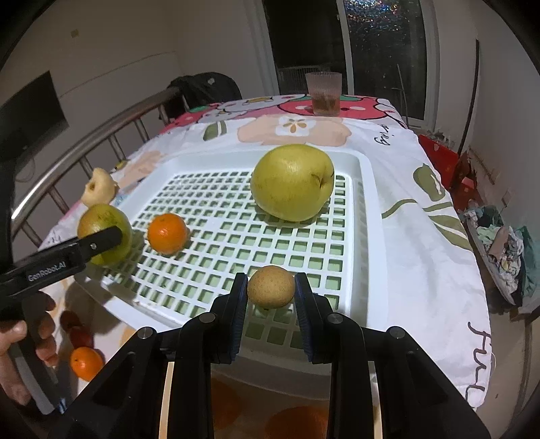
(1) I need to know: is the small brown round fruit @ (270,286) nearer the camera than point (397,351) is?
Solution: No
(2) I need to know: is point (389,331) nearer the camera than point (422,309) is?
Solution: Yes
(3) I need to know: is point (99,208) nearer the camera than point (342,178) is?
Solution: Yes
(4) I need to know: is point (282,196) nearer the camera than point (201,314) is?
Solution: No
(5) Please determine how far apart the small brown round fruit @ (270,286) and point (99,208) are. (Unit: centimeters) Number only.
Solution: 18.3
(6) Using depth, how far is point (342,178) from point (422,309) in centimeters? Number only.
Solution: 16.9
